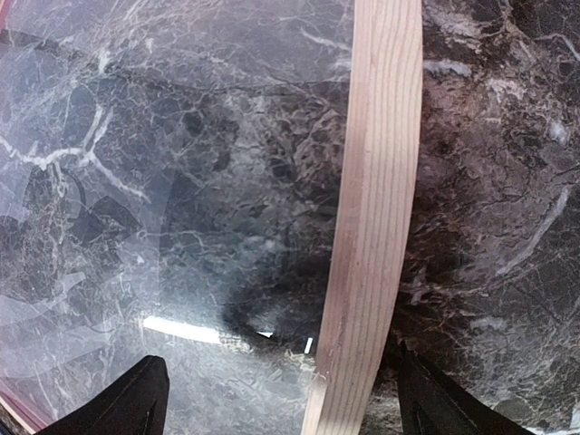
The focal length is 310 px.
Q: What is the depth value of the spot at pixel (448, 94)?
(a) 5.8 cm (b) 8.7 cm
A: (b) 8.7 cm
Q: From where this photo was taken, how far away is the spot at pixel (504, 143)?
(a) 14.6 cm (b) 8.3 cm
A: (b) 8.3 cm
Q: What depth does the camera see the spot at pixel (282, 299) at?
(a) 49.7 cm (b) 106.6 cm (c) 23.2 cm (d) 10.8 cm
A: (d) 10.8 cm
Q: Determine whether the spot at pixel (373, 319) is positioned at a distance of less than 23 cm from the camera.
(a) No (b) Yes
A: (b) Yes
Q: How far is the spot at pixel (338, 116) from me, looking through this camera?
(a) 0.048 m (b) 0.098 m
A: (b) 0.098 m
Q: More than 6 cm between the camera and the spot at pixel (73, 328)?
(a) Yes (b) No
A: (a) Yes
